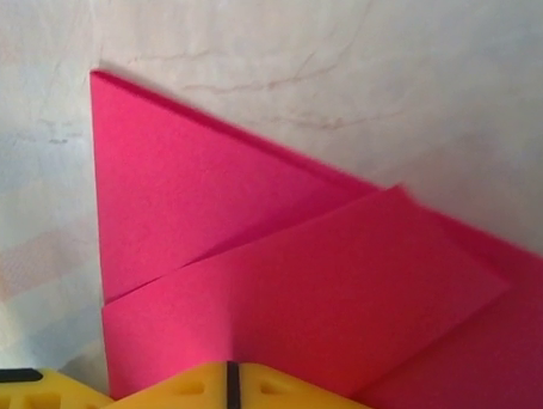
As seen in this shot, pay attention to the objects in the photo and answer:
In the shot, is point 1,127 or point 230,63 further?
point 1,127

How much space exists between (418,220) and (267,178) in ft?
0.074

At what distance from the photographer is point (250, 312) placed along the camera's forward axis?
0.273 ft

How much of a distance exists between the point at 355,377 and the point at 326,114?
0.131 ft

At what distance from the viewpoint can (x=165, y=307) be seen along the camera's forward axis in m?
0.100

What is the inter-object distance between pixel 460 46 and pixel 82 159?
84 millimetres

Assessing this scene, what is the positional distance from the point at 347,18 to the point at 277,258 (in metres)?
0.036

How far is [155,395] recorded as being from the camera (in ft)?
0.239

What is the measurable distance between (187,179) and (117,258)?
1.48 inches

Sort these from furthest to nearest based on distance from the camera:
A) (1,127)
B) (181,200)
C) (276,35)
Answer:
1. (1,127)
2. (181,200)
3. (276,35)

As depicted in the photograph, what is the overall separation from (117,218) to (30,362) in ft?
0.419

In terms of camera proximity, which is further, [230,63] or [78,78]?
[78,78]

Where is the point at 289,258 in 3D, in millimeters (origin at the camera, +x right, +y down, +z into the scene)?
(3, 8, 73)

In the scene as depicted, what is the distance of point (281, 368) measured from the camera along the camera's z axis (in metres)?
0.083

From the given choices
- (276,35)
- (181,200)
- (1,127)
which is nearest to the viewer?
(276,35)

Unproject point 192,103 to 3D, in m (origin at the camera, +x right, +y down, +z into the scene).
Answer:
(-0.013, -0.017, 0.077)

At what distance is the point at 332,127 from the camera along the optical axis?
6.2 centimetres

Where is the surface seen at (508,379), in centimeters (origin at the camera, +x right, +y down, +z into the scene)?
(2.9, 2.1, 5.9)

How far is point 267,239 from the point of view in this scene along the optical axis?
0.074 m

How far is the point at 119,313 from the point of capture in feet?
0.378

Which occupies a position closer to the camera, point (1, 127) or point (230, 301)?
point (230, 301)

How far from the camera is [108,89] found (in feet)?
0.286

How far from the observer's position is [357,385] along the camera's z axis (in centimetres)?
7.3
